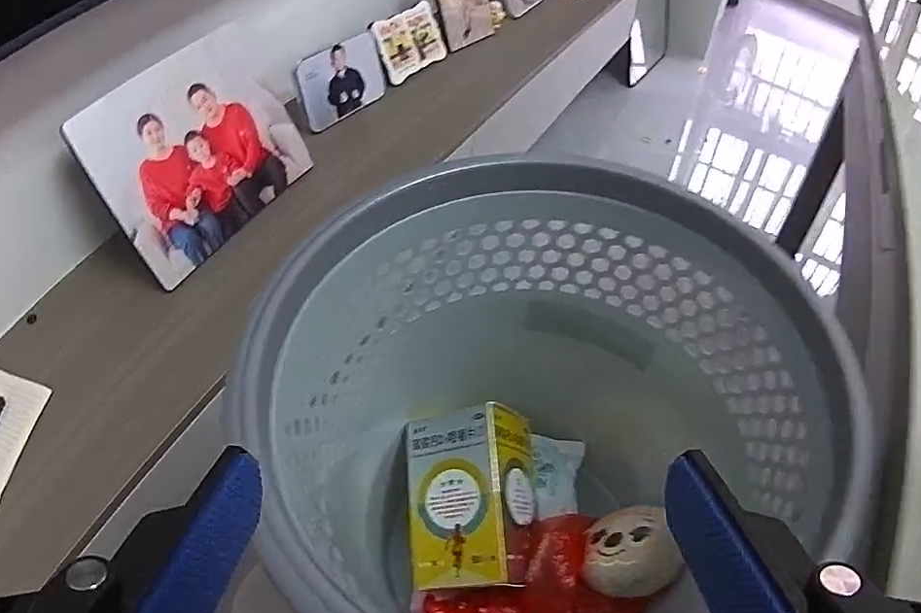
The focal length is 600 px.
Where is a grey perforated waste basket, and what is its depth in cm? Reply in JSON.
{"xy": [590, 297], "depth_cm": 35.5}
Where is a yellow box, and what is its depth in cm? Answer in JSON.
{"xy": [472, 459], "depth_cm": 36.4}
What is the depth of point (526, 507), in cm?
37.2
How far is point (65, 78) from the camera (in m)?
0.557
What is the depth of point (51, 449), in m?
0.511
